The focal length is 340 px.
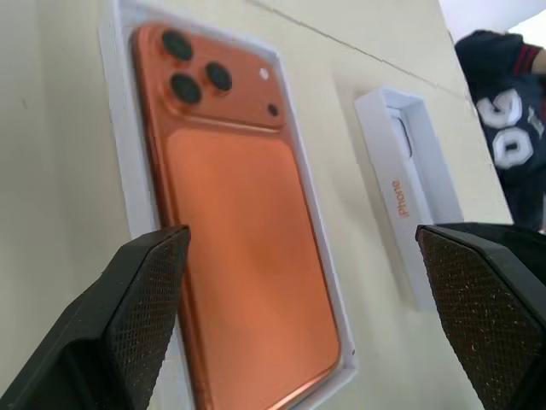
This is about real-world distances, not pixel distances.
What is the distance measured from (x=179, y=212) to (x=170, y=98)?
4.6 cm

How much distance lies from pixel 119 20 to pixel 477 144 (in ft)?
1.93

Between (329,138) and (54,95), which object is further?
(329,138)

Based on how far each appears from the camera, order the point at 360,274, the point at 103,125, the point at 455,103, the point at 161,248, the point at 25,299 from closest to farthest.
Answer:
the point at 161,248 → the point at 25,299 → the point at 103,125 → the point at 360,274 → the point at 455,103

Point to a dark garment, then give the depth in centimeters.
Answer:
(507, 120), 78.0 centimeters

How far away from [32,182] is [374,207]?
0.23m

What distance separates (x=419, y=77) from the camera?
0.44 meters

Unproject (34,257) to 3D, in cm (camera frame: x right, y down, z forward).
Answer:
(-7.8, 1.7, 10.9)

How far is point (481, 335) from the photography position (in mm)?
71

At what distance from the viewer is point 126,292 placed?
6.3cm

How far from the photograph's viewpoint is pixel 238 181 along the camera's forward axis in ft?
0.48

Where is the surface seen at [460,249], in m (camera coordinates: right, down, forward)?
(0.044, 0.010, 0.079)

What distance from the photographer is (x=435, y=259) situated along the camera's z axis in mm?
92

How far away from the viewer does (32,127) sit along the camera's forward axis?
4.68 inches

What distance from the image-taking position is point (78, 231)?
0.12 metres

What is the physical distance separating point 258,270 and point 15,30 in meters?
0.13

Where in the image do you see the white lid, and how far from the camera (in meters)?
(403, 197), 0.272 meters

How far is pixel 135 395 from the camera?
0.212ft
